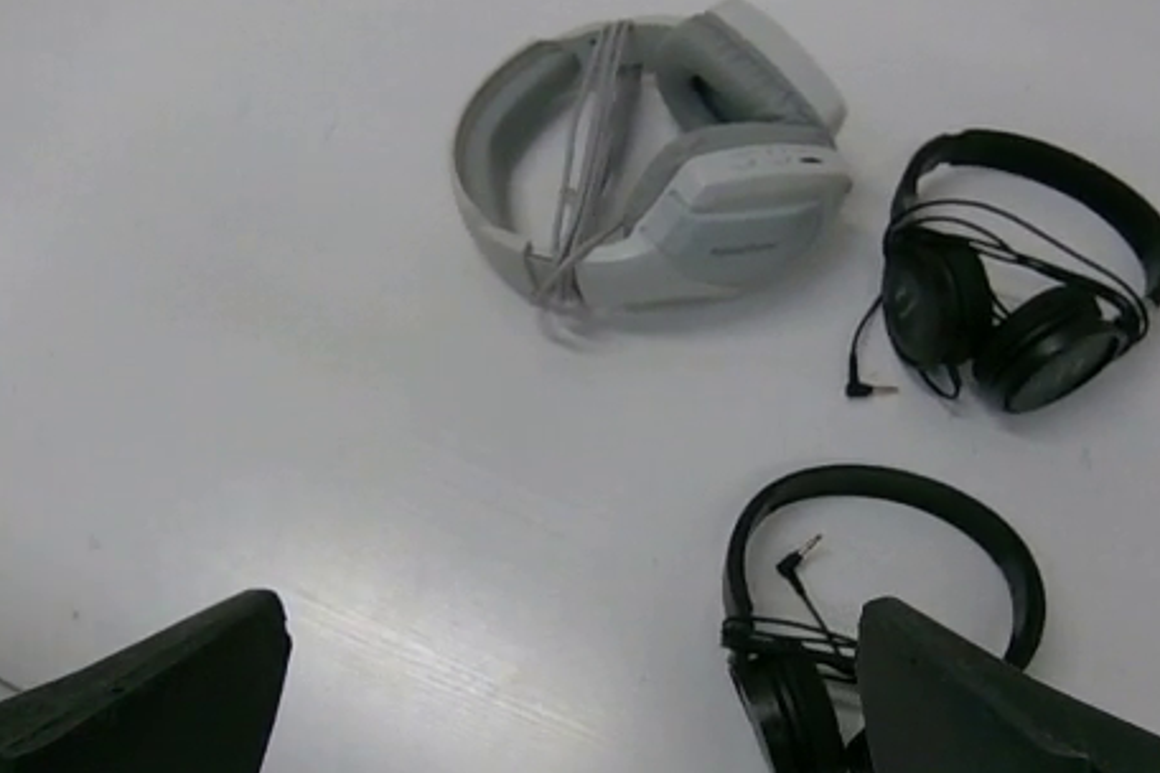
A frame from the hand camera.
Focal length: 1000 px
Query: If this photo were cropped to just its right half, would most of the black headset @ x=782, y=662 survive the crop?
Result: yes
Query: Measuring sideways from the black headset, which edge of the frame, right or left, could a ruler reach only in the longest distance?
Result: left
